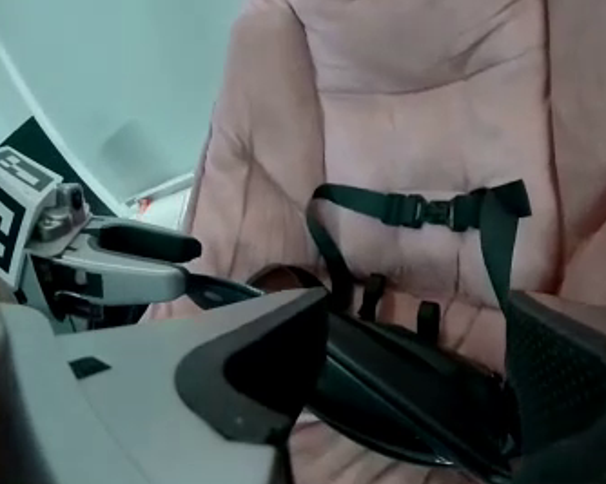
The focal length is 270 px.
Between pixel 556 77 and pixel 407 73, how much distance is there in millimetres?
184

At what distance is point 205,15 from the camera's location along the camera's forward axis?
0.613 m

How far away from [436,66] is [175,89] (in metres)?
0.878

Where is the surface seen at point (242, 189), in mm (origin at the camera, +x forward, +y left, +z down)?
(421, 91, -74)

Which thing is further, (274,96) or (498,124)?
(274,96)

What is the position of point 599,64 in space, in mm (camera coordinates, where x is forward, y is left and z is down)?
(89, -206, -119)

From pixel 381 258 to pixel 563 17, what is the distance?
1.233 feet

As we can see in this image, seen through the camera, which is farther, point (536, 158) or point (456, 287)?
point (456, 287)

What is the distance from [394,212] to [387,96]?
0.167 metres

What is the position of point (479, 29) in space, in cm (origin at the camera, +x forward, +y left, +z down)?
(18.4, -16.9, -21.7)

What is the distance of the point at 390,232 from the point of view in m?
0.384

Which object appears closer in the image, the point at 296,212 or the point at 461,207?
the point at 461,207

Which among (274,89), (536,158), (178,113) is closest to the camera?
(536,158)

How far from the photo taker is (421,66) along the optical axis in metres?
0.261

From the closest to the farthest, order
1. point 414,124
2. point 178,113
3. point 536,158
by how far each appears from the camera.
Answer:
point 536,158
point 414,124
point 178,113

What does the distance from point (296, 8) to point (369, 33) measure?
14.5 centimetres

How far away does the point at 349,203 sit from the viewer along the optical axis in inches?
16.14

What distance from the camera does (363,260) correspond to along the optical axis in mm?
417

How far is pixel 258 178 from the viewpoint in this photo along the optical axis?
0.427m

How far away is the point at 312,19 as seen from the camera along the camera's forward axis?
1.035 ft

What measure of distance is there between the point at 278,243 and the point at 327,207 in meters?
0.090

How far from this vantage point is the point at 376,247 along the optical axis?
1.317ft

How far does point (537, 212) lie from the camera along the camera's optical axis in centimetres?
20.7
